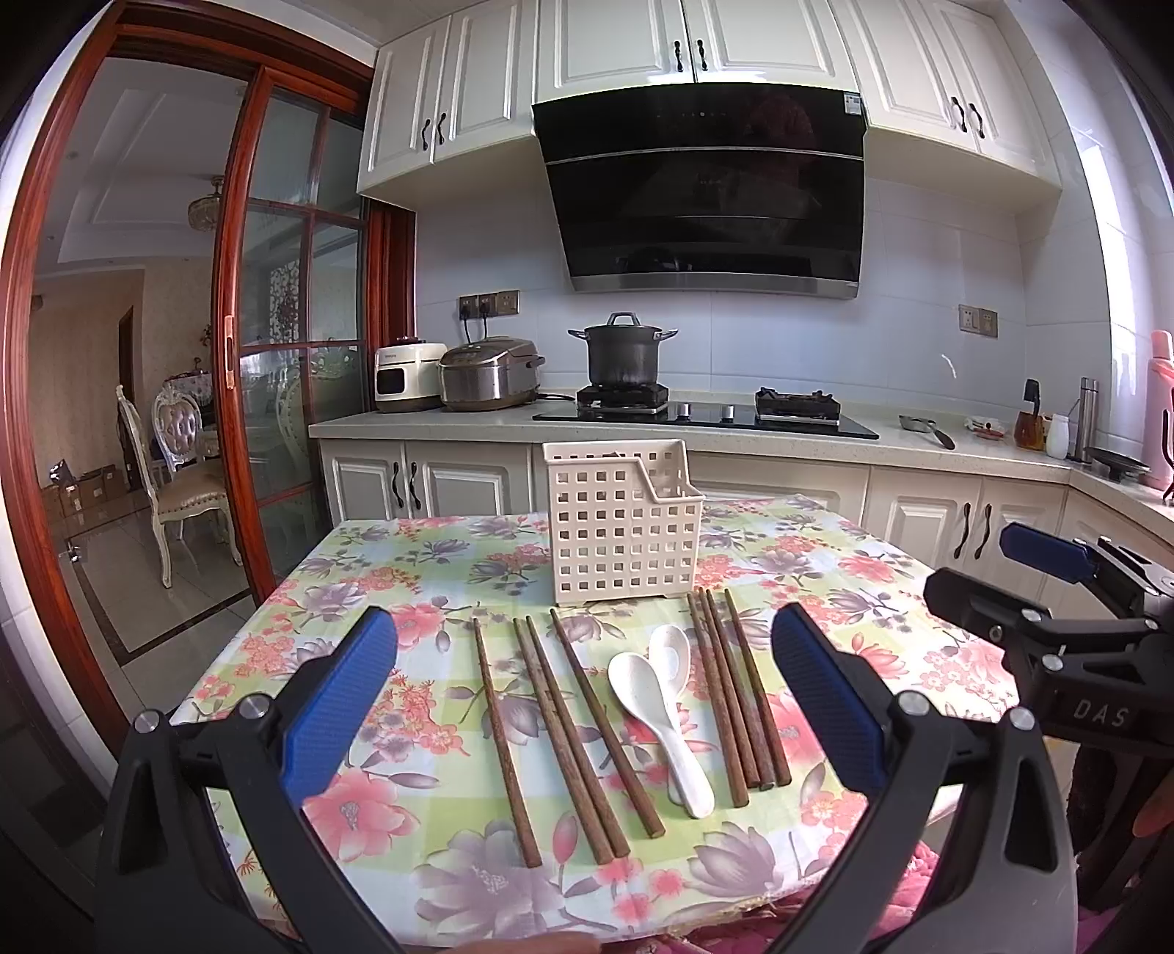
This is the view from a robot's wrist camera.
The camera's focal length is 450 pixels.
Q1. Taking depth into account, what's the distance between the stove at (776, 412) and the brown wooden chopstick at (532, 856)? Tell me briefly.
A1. Around 105.9cm, point to point.

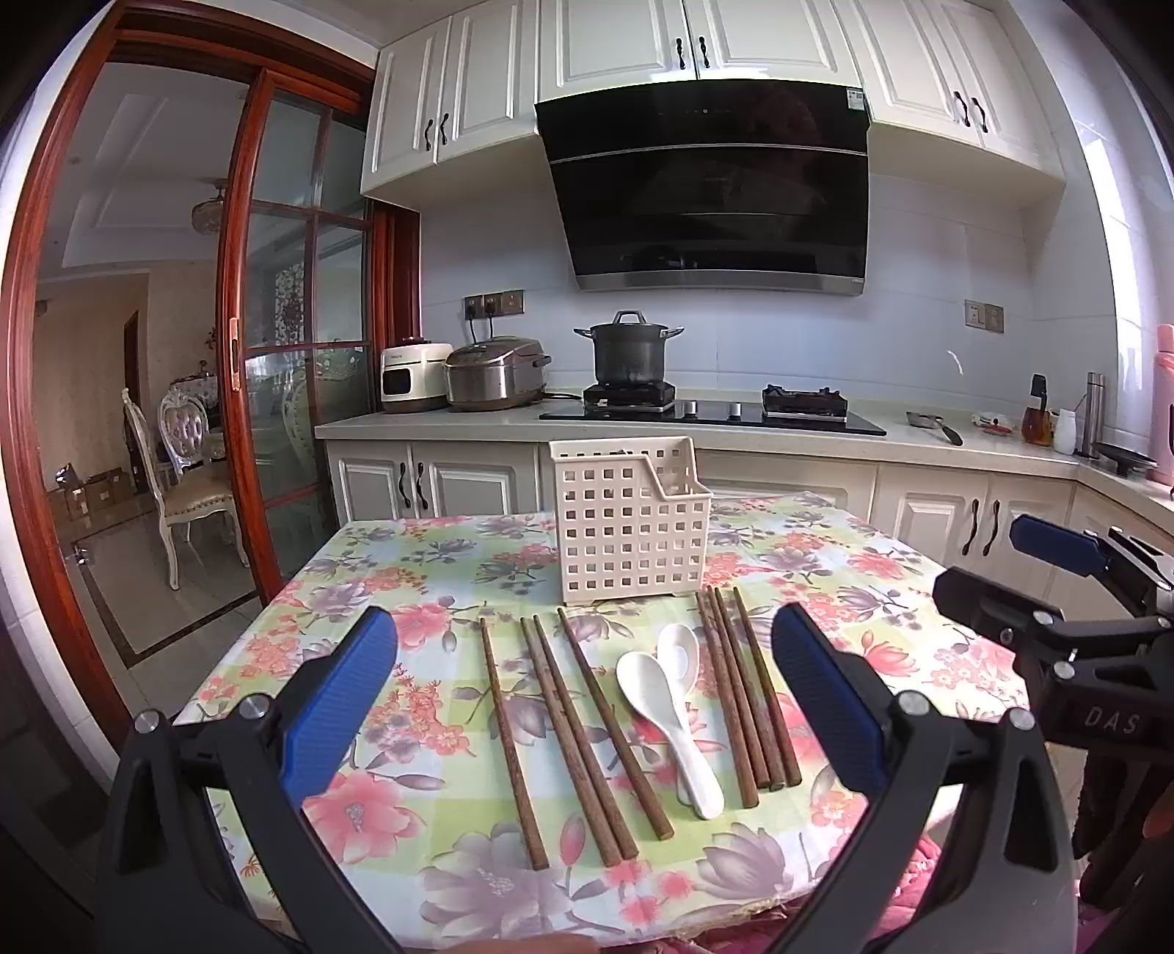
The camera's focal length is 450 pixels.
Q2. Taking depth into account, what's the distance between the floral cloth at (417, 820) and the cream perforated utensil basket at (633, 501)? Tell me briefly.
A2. Around 30.8cm, point to point.

